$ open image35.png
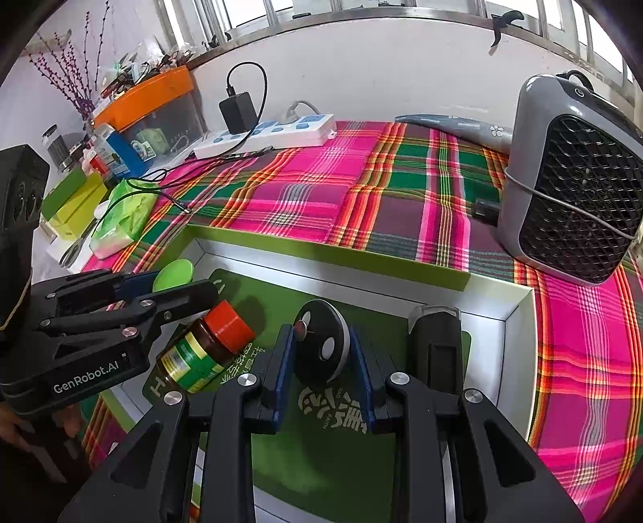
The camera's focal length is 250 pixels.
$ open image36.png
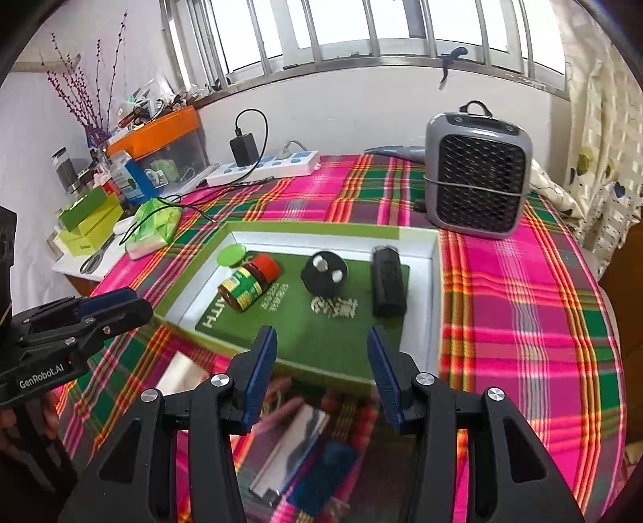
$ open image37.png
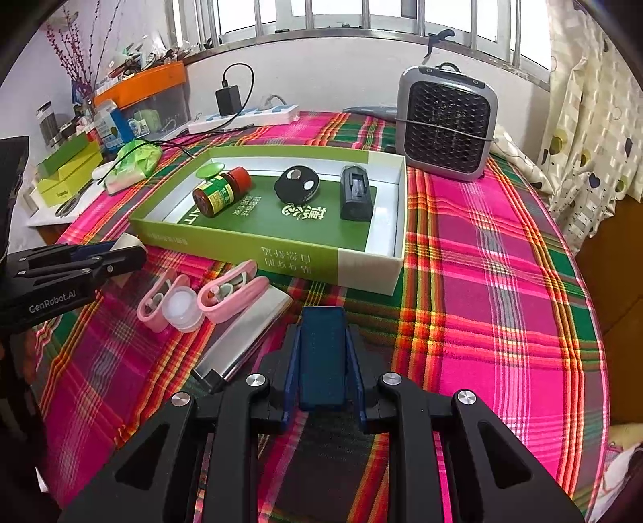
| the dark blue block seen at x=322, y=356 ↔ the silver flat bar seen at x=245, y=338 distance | 5.2 centimeters |
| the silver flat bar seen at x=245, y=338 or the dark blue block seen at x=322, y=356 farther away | the silver flat bar |
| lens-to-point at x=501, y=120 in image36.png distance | 15.4 centimeters |
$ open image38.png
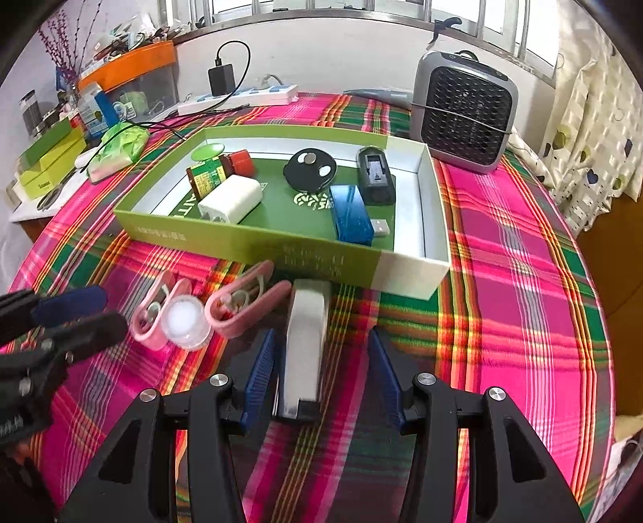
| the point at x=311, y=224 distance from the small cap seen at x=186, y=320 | 10.6 centimeters |
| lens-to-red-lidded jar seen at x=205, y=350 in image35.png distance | 11.7 centimeters |
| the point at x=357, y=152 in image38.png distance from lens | 21.1 centimeters |
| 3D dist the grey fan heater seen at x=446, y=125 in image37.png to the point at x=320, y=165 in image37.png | 15.0 centimeters |
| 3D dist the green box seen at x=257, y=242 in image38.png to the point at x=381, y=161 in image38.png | 12.5 centimeters |
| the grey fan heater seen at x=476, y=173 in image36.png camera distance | 19.0 centimeters |
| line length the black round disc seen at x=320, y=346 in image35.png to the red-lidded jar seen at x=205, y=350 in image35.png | 6.2 centimeters |
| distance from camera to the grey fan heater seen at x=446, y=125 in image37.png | 20.8 centimeters |
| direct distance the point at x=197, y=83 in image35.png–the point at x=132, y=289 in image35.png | 60.8 centimeters |
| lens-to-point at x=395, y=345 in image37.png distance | 13.5 centimeters |
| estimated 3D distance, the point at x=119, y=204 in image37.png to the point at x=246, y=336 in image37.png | 33.7 centimeters |
